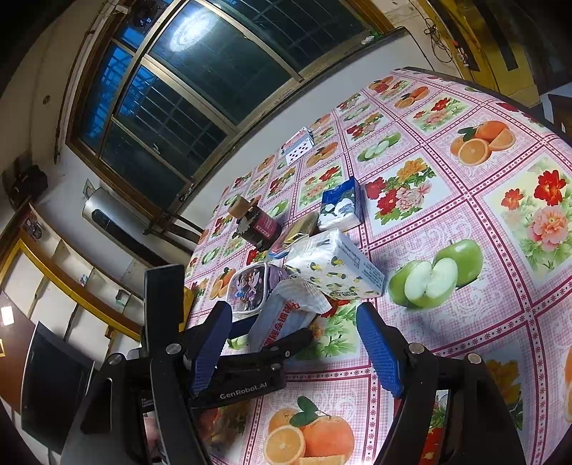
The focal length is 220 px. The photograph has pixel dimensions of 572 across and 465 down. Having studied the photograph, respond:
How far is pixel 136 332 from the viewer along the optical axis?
1.66m

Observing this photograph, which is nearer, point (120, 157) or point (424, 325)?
point (424, 325)

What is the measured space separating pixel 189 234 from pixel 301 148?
50.12 inches

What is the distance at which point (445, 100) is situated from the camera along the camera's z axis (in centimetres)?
23.6

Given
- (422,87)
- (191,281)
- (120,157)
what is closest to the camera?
(422,87)

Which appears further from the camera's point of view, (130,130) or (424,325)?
(130,130)

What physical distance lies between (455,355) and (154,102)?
87.58 inches

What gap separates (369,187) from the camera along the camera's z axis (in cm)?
28.0

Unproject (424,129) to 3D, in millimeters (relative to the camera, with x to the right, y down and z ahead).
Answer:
(197, -175, 250)

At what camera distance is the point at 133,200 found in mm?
1857

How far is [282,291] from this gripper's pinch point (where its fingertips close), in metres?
0.08

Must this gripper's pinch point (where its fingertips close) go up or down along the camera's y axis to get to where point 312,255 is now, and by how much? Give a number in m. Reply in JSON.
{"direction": "up", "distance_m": 0.030}

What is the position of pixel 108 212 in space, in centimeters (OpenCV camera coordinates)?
(-175.0, -32.2, 153.6)

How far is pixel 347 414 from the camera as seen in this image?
0.13m

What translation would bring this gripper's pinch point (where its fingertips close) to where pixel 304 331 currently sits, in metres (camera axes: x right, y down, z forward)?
(0.011, 0.044, 0.068)

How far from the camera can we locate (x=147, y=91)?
4.039ft

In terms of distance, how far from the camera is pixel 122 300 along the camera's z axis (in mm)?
1675

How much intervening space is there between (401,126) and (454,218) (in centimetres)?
23.1

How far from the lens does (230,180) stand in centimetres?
165.7

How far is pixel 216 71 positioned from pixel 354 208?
5.271ft

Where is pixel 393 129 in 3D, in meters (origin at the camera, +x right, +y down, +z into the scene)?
(0.177, -0.202, 0.313)

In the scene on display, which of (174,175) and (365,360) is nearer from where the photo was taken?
(365,360)

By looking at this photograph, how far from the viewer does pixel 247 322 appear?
0.803 feet

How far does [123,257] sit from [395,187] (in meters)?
2.48

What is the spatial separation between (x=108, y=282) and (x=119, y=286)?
14.0 cm

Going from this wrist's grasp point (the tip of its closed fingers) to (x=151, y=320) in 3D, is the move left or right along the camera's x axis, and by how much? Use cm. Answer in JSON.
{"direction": "left", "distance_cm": 9.4}

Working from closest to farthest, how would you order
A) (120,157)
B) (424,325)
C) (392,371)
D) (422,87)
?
(392,371)
(424,325)
(422,87)
(120,157)
